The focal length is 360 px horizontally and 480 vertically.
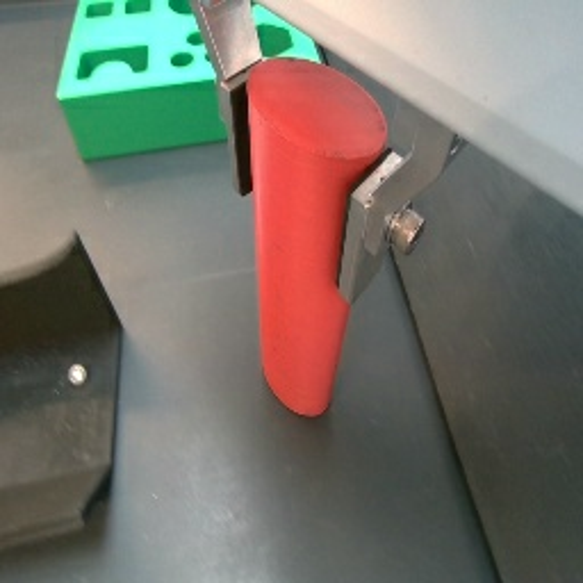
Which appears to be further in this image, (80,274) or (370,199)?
(80,274)

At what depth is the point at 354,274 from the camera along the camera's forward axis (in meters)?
0.132

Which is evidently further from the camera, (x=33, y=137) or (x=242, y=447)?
(x=33, y=137)

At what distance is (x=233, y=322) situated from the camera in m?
0.260

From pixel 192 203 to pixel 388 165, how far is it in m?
0.231

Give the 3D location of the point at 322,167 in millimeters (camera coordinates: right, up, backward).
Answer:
(12, 30, -113)

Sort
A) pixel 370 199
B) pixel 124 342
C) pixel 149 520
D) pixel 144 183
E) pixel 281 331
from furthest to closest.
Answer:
pixel 144 183 > pixel 124 342 > pixel 149 520 > pixel 281 331 > pixel 370 199

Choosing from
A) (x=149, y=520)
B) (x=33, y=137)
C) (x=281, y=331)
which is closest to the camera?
(x=281, y=331)

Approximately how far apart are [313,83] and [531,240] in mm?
162

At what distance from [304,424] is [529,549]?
0.126 meters

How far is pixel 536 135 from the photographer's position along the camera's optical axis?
0.063 metres

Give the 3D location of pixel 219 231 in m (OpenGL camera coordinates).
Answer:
(-0.055, 0.038, -0.299)

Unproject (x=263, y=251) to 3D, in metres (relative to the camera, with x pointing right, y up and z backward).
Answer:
(-0.009, 0.013, -0.155)

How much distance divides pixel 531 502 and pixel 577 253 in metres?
0.102

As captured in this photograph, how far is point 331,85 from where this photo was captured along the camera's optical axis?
0.422 feet

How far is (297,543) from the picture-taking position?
197mm

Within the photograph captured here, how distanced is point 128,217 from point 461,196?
0.264 metres

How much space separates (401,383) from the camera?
0.241 meters

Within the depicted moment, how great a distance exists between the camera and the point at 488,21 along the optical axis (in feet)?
0.200

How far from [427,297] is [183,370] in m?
0.174

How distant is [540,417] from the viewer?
0.186 metres

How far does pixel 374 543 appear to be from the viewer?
198 millimetres

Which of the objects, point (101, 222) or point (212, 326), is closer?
point (212, 326)
